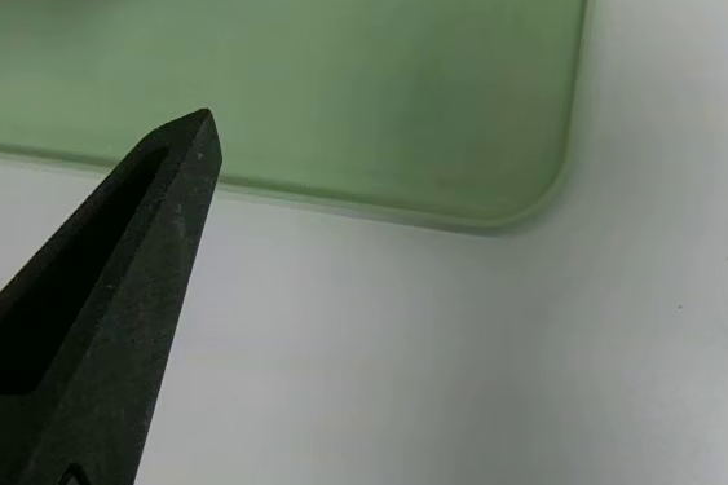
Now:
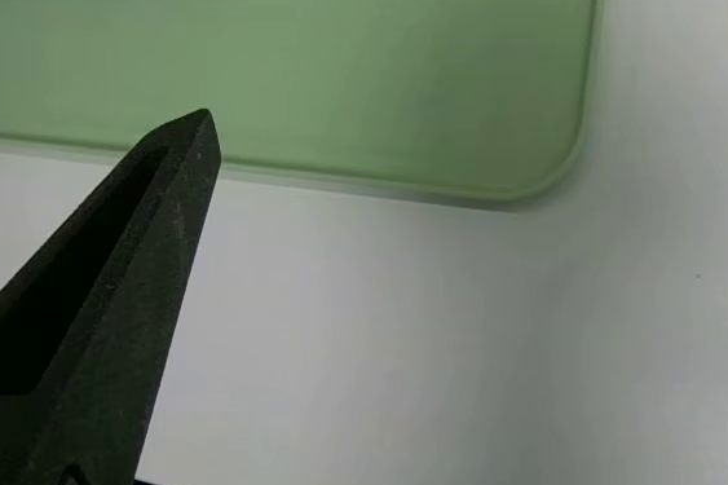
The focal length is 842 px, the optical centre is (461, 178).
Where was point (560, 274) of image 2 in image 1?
[543, 301]
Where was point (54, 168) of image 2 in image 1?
[30, 180]
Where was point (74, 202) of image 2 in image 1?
[49, 214]
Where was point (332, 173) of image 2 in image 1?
[314, 193]
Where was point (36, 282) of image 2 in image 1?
on the gripper
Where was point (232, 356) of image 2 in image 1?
[211, 375]
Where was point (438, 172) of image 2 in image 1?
[422, 194]
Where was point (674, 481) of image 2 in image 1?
out of view
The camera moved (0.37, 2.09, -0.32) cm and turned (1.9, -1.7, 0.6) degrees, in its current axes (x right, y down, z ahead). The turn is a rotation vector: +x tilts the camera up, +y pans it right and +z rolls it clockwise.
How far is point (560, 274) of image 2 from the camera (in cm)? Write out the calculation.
Match in image 1: (543, 301)
Lens distortion: small
With the camera's turn undone = (543, 301) rotated by (-1.9, 1.7, -0.6) degrees = (570, 329)
Disparity in y = 329 - 274 = 55 px
Pixels from centre = 329 - 178 = 151 px
Depth = (focal length × move down - pixels from centre × move ahead) / disparity = (842 × 2.09 - 151 × (-0.32)) / 55 = (1759.78 - (-48.32)) / 55 = 1808.1 / 55 = 32.9 cm
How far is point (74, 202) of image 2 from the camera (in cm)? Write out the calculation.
Match in image 1: (49, 214)
Lens distortion: small
With the camera's turn undone = (49, 214) rotated by (-1.9, 1.7, -0.6) degrees = (79, 245)
Disparity in y = 245 - 202 = 43 px
Pixels from centre = 245 - 178 = 67 px
Depth = (focal length × move down - pixels from centre × move ahead) / disparity = (842 × 2.09 - 67 × (-0.32)) / 43 = (1759.78 - (-21.44)) / 43 = 1781.22 / 43 = 41.4 cm
